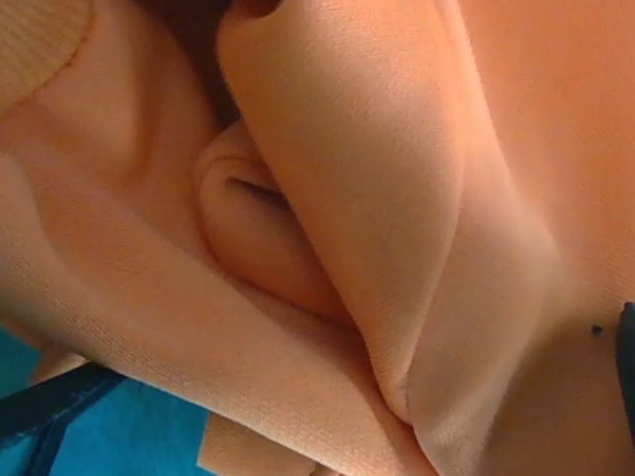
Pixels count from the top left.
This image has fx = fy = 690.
camera to pixel <35, 237> distance pls
Use mm. Answer in JSON.
=> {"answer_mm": 103}
distance from camera to pixel <177, 27> (mm)? Answer in JSON.
=> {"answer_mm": 123}
Estimate the camera's range to pixel <67, 14>. Use mm. Answer in JSON.
=> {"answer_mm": 111}
Depth to pixel <303, 335>, please. Use mm. Answer in JSON.
=> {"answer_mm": 119}
Checking: how far is pixel <177, 27> from pixel <35, 237> (mm)? Answer in JSON.
=> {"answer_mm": 44}
